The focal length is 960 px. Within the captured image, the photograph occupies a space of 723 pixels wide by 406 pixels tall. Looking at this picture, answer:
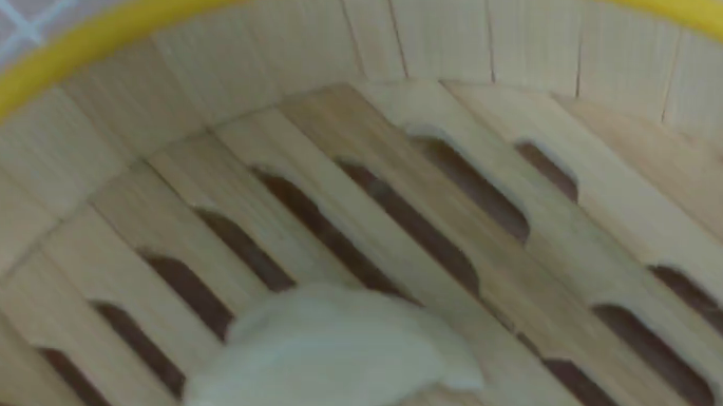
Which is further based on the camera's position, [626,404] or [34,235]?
[34,235]

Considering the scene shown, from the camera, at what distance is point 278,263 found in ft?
0.657

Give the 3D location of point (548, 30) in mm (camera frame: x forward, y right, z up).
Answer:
(186, 36, 33)

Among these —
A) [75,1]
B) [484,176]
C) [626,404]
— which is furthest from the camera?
[75,1]

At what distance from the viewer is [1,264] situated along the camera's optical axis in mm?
205

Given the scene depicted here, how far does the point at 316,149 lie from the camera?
208 mm

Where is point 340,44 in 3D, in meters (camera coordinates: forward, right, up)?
(0.198, -0.004, 0.032)

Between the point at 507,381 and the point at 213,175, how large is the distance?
77mm

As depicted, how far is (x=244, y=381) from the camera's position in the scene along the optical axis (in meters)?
0.173

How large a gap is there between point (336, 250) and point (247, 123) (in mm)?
35

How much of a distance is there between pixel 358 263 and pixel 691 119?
73 mm

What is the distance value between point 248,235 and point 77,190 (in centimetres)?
3.7

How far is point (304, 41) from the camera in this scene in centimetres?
19.7

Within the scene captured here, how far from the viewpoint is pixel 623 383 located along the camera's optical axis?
0.177 meters

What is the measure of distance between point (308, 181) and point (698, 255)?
0.267ft

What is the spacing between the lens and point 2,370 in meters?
0.201

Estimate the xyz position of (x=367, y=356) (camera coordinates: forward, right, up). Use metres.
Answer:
(0.177, 0.001, -0.029)

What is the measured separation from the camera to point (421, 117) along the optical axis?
0.669ft

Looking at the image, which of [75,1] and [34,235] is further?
[75,1]

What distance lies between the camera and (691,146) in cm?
19.2

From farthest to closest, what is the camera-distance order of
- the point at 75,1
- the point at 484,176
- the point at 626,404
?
the point at 75,1 → the point at 484,176 → the point at 626,404
